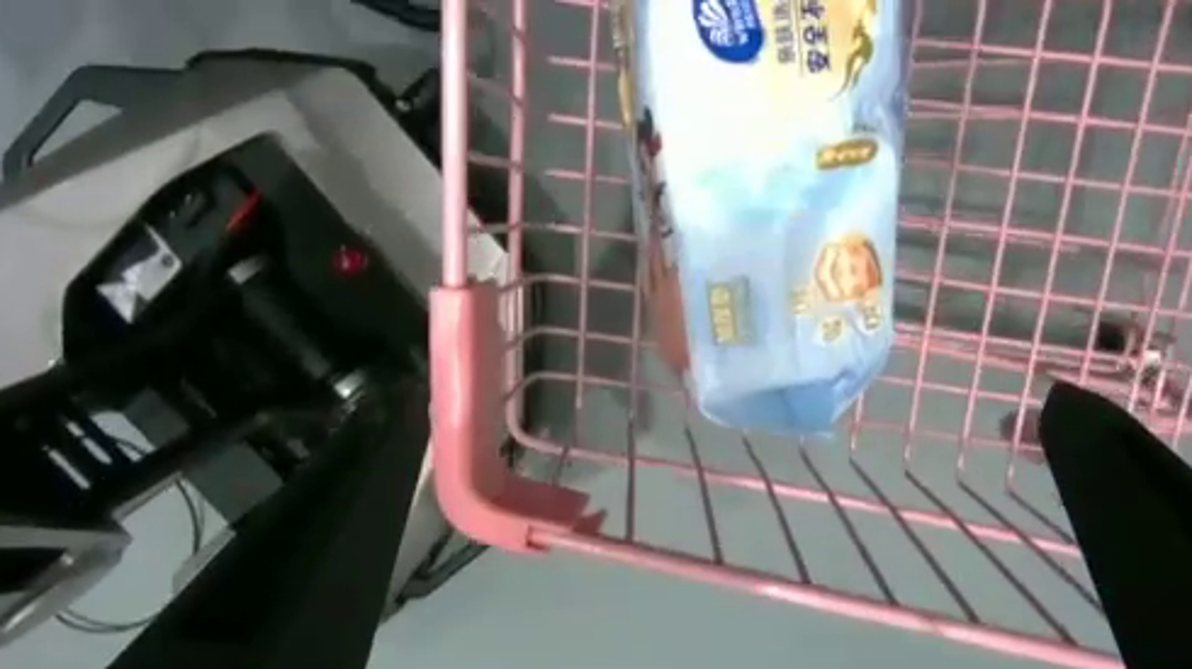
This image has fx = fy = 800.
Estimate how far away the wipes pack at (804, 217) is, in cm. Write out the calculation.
Physical span ≈ 7.0 cm
Edges: (660, 217), (896, 217)
Span in the image = 896 − 660 = 236 px
Depth = focal length × physical span / span in the image = 800 × 7.0 / 236 = 23.7 cm
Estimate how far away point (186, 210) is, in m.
0.77
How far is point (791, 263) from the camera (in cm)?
23.7
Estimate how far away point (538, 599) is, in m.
1.04
